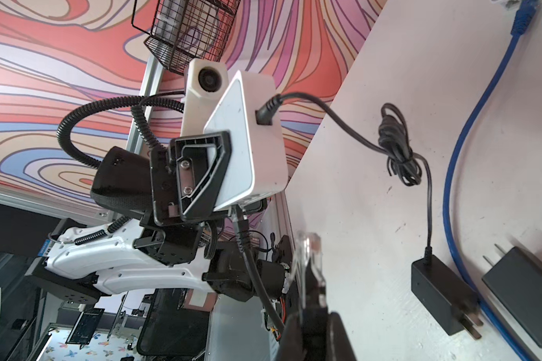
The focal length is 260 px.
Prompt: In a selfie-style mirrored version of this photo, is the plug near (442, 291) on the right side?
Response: no

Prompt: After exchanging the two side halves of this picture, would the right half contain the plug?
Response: no

